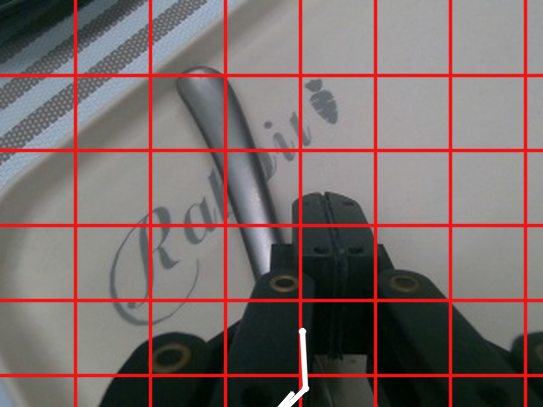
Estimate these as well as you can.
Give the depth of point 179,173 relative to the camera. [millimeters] It's about 126 mm away.
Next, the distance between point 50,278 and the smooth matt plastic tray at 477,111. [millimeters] That's roughly 149 mm.
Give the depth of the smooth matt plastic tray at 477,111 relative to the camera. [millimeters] The smooth matt plastic tray at 477,111 sits about 120 mm away.
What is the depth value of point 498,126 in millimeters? The camera is 117 mm from point 498,126.
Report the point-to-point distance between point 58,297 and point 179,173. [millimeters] My estimate is 53 mm.
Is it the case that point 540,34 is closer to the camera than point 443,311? No
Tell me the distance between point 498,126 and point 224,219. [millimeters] Roughly 94 mm.
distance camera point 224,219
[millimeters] 118 mm from the camera.
